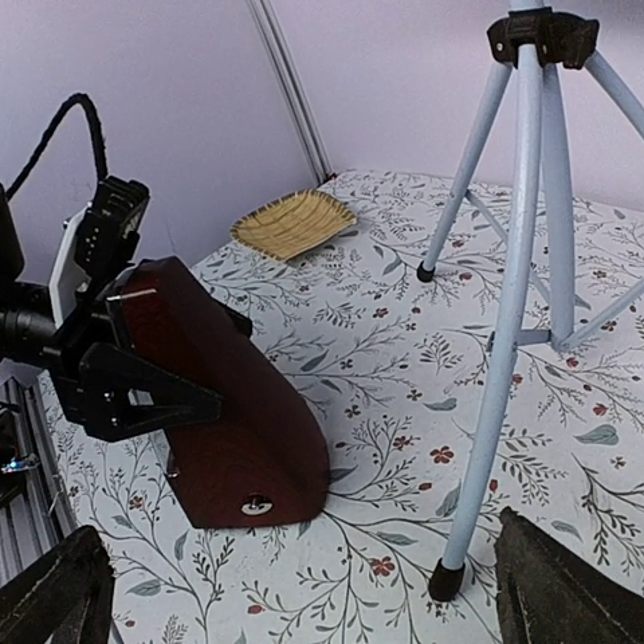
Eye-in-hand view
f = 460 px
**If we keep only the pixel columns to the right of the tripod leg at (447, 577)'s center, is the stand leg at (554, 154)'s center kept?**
yes

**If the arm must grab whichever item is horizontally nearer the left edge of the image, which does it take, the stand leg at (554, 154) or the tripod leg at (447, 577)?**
the tripod leg

